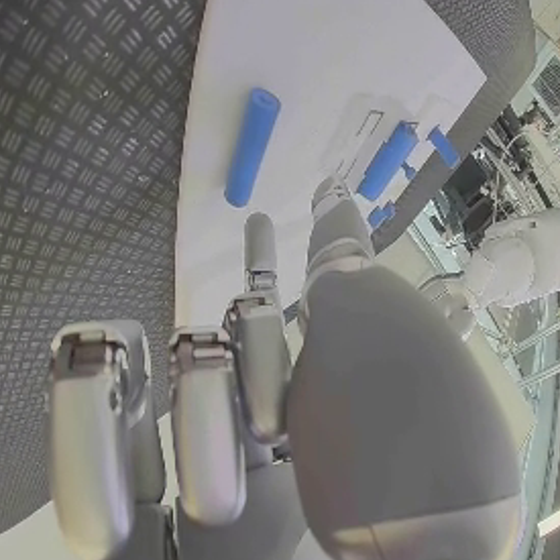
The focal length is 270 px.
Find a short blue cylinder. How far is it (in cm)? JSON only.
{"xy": [263, 108], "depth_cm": 10.1}
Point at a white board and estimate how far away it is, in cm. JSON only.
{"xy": [300, 11], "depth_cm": 8.9}
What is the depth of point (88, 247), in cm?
10.2
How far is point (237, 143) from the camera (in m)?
0.124
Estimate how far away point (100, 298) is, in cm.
13.0
